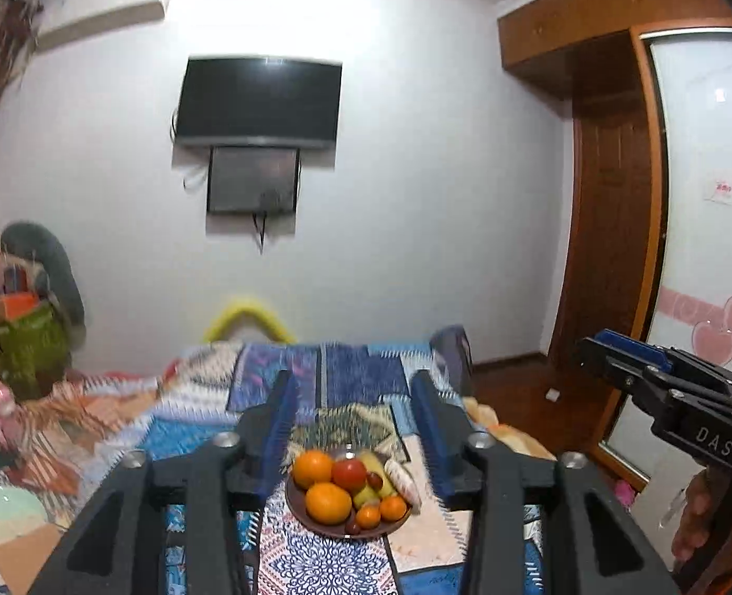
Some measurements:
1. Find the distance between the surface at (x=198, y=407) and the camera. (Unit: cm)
Roughly 56.0 cm from the viewpoint.
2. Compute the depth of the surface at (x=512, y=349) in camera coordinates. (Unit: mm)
The surface at (x=512, y=349) sits about 2154 mm away.
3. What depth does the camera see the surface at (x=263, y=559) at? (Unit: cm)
It's about 28.9 cm away.
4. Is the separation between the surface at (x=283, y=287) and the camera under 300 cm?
Yes.
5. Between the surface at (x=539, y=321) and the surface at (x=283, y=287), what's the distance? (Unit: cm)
~185.5 cm
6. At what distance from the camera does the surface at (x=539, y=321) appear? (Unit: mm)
Somewhere near 2187 mm.
